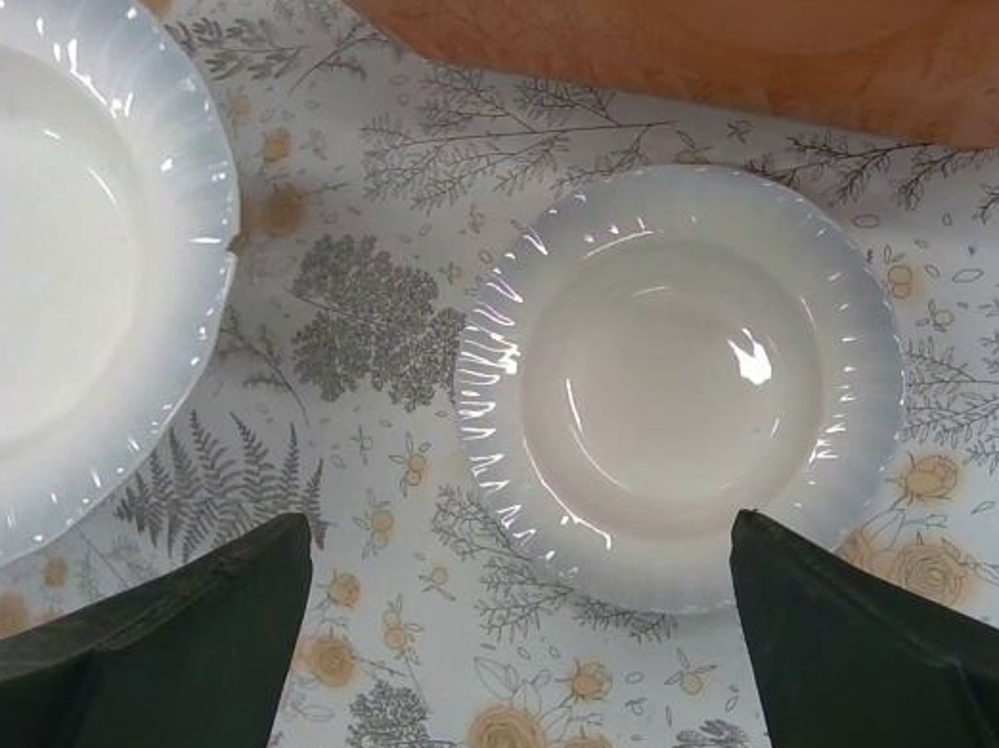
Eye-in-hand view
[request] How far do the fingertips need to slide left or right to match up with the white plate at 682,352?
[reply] Right 6.8 centimeters.
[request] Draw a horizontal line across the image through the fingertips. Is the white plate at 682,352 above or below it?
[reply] Above.
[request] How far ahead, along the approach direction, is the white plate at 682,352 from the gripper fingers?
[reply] 15.7 centimeters.
